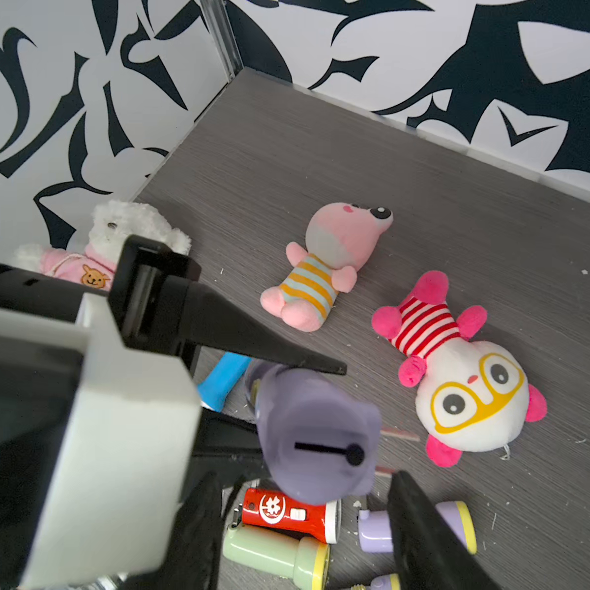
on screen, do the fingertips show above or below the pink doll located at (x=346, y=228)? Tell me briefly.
The fingertips appear below the pink doll located at (x=346, y=228) in the photo.

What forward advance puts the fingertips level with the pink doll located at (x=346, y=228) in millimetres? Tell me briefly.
Looks like 361mm.

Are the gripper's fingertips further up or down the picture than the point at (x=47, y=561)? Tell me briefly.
The gripper's fingertips are further up in the picture.

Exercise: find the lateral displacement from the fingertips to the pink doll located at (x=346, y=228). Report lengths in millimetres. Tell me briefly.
Just about 38mm to the right.

